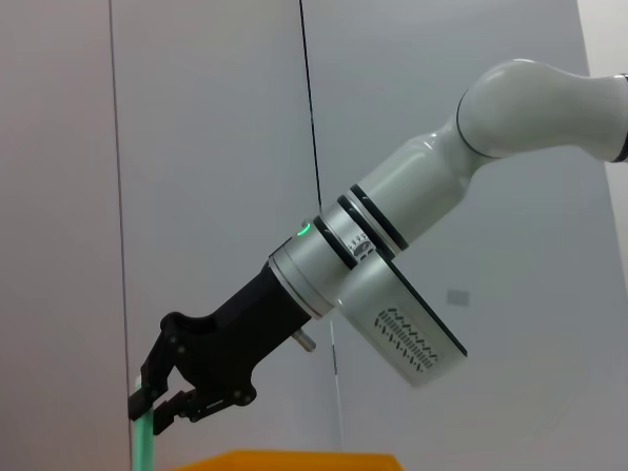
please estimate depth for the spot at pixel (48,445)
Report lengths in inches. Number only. 20.7
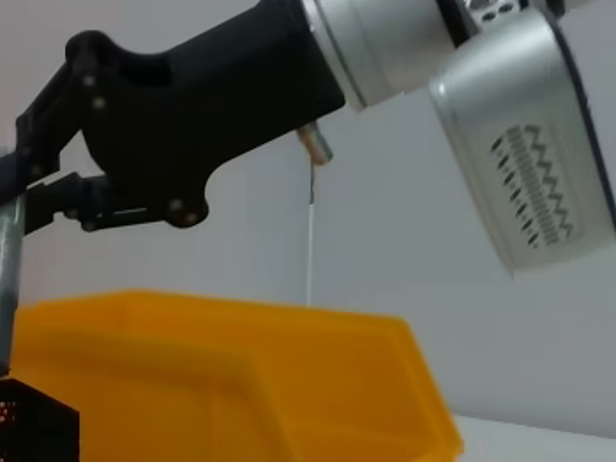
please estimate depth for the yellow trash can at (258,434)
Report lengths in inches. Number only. 16.6
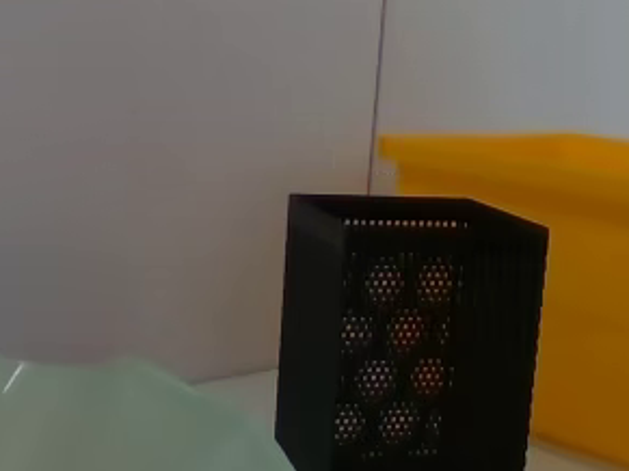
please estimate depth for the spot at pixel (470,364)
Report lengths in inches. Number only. 16.6
